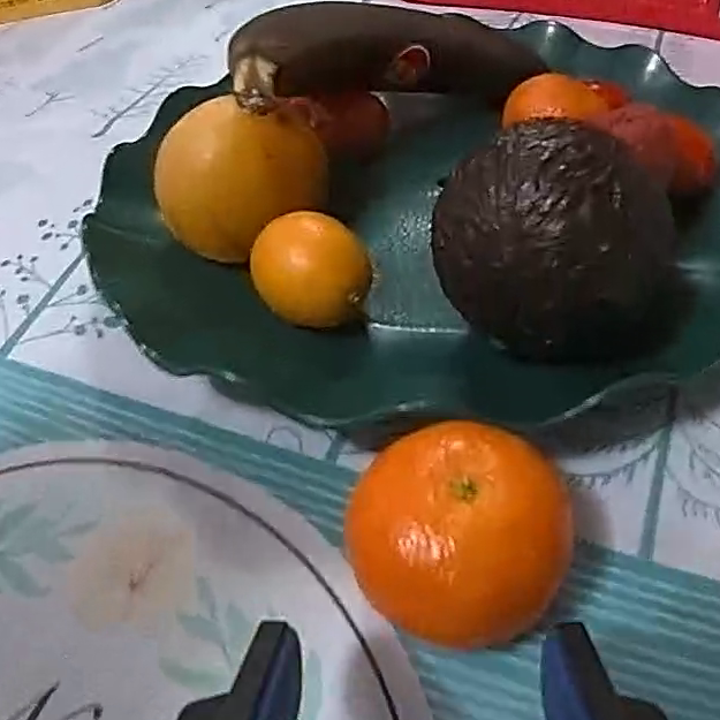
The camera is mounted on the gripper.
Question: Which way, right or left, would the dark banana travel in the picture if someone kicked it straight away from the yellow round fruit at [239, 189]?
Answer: right

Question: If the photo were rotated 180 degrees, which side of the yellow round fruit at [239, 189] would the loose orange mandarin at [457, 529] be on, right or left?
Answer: left

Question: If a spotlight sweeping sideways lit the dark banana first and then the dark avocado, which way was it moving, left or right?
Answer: right

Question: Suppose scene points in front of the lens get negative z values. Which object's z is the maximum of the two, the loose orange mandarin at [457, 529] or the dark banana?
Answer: the loose orange mandarin

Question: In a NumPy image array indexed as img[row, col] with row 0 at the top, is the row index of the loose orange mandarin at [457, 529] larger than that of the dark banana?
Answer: yes

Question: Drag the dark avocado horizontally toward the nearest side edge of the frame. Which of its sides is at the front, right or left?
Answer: right

